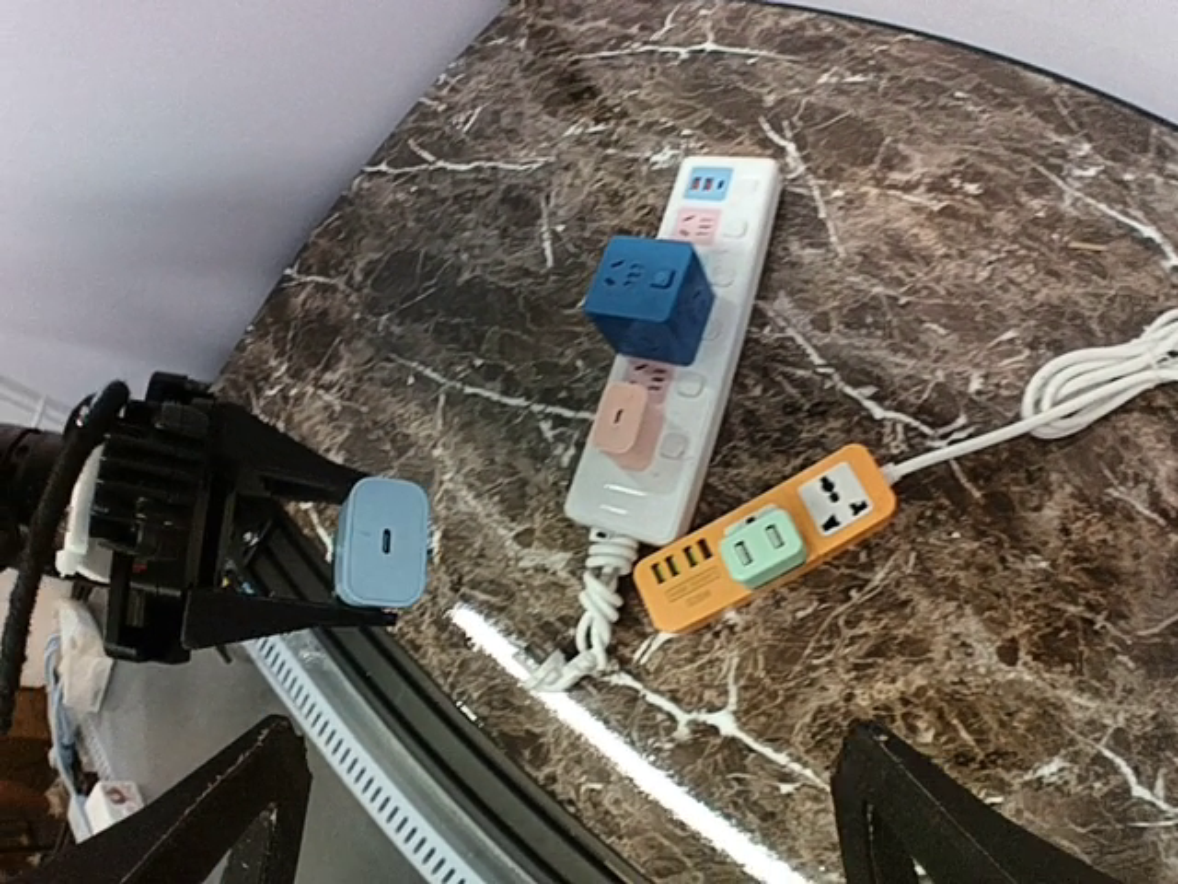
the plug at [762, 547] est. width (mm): 40
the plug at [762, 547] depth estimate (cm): 30.4
